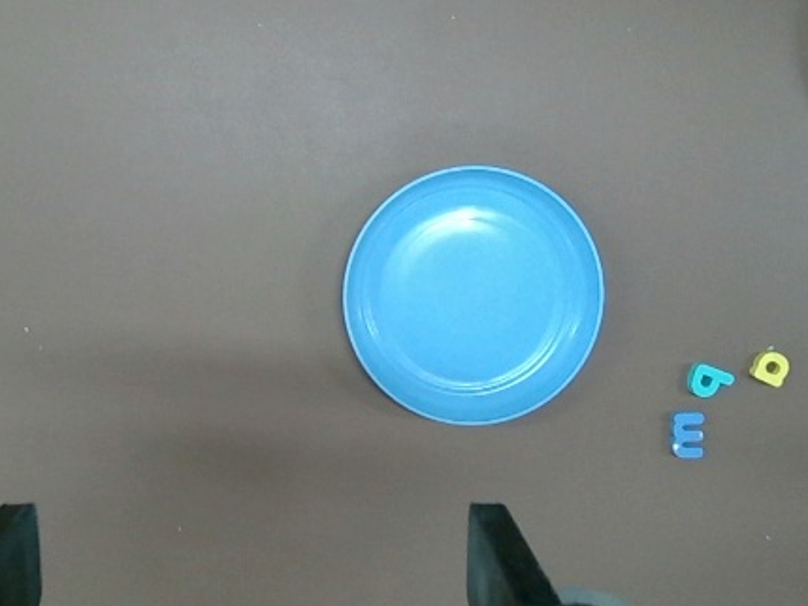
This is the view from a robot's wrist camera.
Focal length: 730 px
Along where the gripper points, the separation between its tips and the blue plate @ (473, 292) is 40 centimeters.
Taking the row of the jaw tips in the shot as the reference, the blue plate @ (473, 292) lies above it.
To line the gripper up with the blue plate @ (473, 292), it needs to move 14 centimeters to the right.
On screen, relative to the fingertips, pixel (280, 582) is lower.
